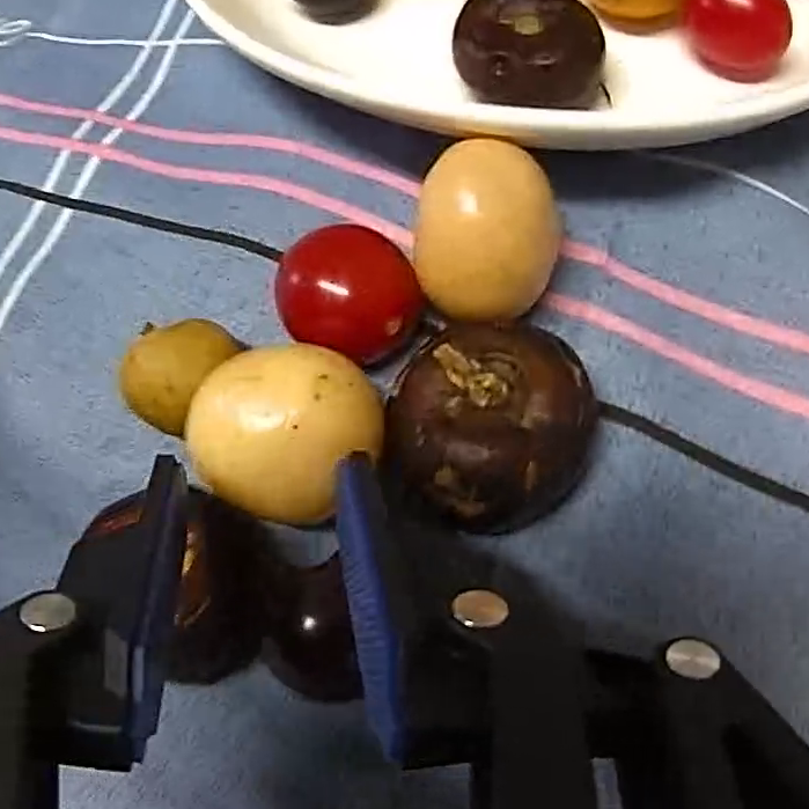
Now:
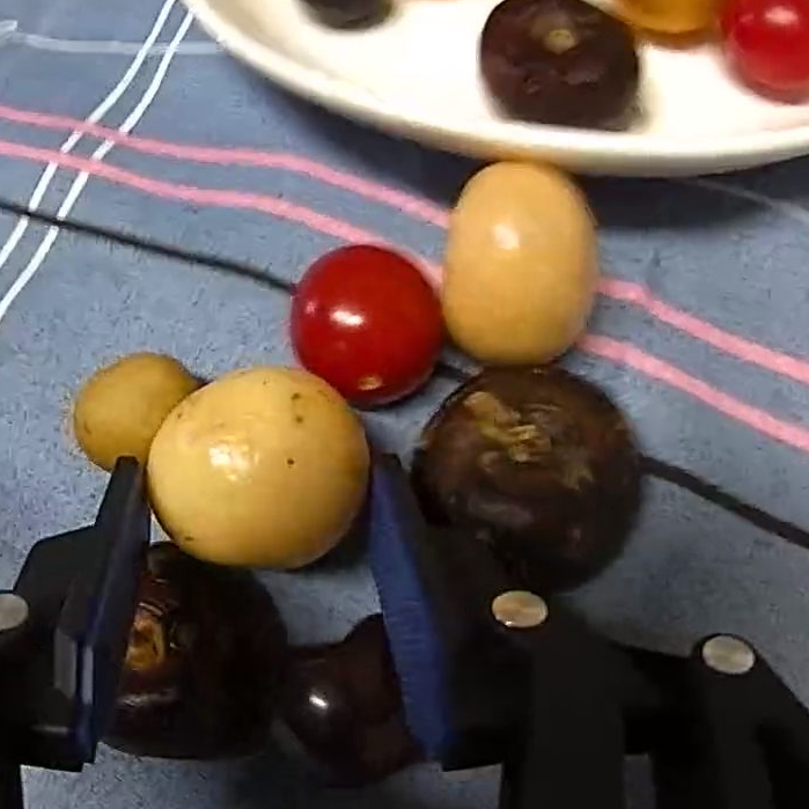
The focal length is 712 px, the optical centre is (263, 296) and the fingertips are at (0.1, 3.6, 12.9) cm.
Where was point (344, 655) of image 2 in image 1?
[327, 575]
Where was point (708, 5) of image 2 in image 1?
out of view
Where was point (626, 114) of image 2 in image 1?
[590, 92]
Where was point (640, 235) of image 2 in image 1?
[604, 203]
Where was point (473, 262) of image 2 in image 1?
[441, 228]
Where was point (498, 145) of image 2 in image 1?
[466, 123]
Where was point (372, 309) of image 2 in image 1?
[353, 279]
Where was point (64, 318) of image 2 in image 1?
[78, 289]
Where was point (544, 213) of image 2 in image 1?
[504, 184]
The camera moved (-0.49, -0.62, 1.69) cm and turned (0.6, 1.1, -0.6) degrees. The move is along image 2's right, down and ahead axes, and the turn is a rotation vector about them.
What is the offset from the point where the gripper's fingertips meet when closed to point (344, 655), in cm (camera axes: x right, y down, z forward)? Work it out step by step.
Same point in image 1: (327, 575)
Lens distortion: too large to triangulate
Depth: about 10.5 cm
Right of the camera: about 1.3 cm
Down from the camera: about 5.9 cm
From the fingertips = (right, down, depth) - fingertips = (1.3, 5.9, 10.5) - (0.1, 3.6, 12.9) = (1.2, 2.3, -2.4) cm
Between the fingers? maybe
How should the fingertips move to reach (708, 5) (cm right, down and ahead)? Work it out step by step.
Same point in image 1: out of view, so can't triangulate
Depth: about 14.6 cm
Right of the camera: about 11.5 cm
Down from the camera: about -7.5 cm
From the fingertips = (right, down, depth) - fingertips = (11.5, -7.5, 14.6) - (0.1, 3.6, 12.9) = (11.4, -11.1, 1.7) cm
Between the fingers? no
